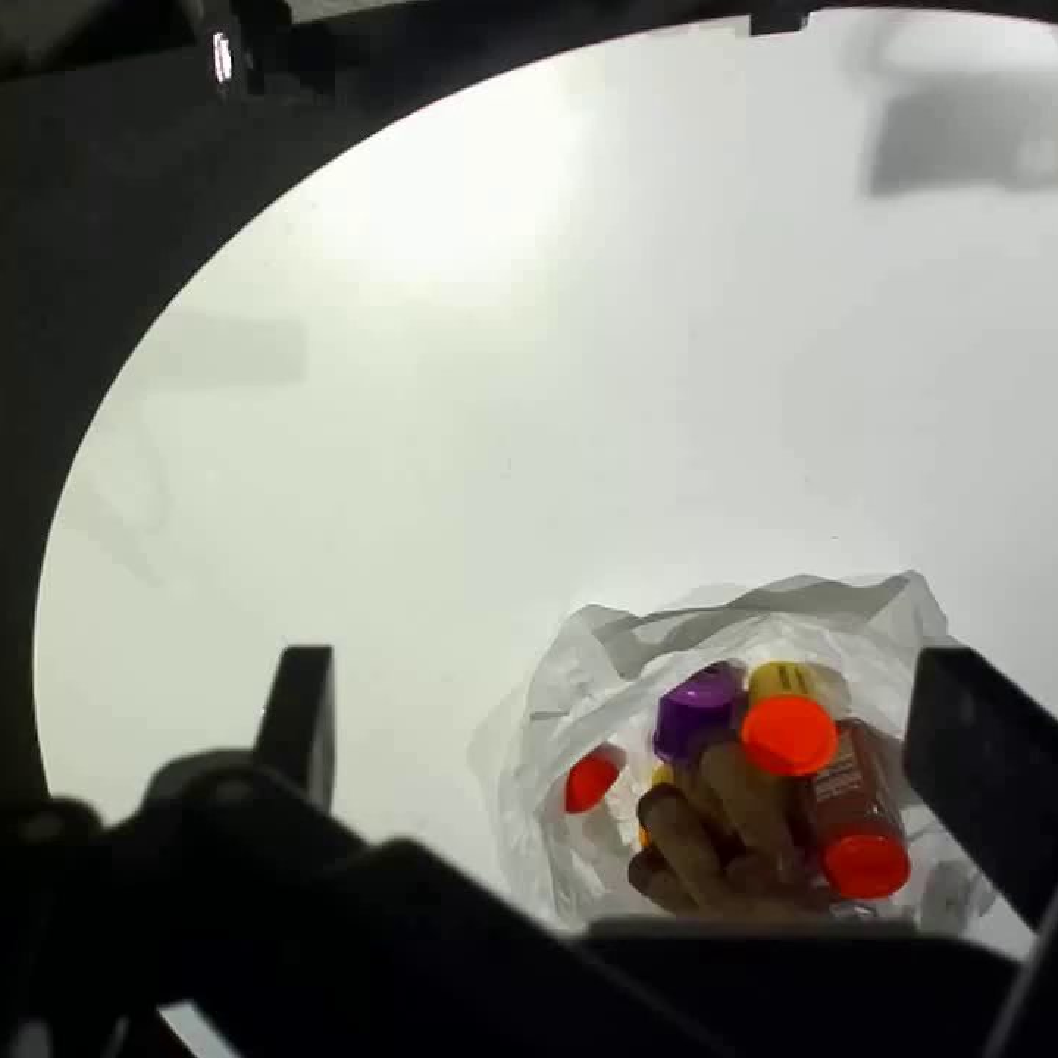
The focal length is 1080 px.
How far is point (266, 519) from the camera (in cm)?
69.0
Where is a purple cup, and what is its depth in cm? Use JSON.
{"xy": [701, 703], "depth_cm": 62.5}
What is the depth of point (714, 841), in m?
0.638
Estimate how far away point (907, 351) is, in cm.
56.3
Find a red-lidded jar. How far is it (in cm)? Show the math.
Position in the image: (845, 795)
Endpoints: (803, 821), (893, 802)
Span in pixels = √((893 - 803)² + (821 - 802)²) = 92 px
Real span ≈ 4.8 cm
Depth = focal length · real span / span in pixels = 1080 · 4.8 / 92 = 56.3 cm
